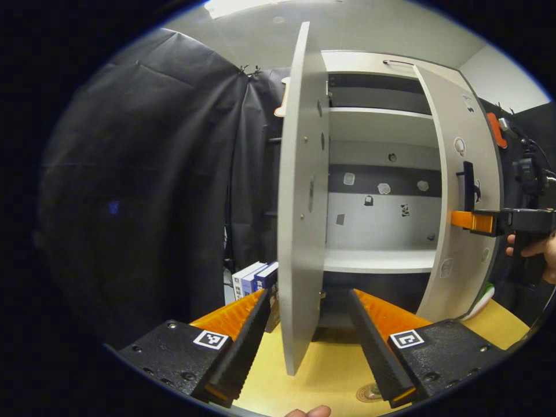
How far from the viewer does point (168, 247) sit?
55.4 centimetres

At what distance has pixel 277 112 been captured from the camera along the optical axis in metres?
0.719

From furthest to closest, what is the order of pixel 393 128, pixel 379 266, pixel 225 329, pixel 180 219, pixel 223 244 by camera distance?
pixel 223 244, pixel 180 219, pixel 393 128, pixel 379 266, pixel 225 329

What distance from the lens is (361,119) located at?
43.3 cm

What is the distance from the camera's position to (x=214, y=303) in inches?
27.48

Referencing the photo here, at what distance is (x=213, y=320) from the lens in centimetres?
9.1

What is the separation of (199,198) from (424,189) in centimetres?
84.8

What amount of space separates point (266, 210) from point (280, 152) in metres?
0.287

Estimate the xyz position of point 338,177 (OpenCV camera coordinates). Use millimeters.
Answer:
(219, -131, 644)

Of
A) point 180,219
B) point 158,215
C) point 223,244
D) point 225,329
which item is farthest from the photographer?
point 223,244

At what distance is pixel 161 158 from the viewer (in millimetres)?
486

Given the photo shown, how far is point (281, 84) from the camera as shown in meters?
0.719

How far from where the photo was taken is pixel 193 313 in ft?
2.051

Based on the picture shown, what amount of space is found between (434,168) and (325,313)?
70.7 centimetres

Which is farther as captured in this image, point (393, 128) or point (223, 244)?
point (223, 244)

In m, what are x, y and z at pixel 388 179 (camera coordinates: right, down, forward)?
(0.399, -0.123, 0.578)

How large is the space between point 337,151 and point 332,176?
0.384 ft

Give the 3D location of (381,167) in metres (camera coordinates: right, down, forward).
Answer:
(0.377, -0.175, 0.588)

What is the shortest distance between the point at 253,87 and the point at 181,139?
539 mm

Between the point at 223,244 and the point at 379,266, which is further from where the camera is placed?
the point at 223,244

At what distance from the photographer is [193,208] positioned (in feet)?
2.099

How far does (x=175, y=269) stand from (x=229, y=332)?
0.639 meters

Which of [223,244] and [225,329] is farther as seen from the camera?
[223,244]
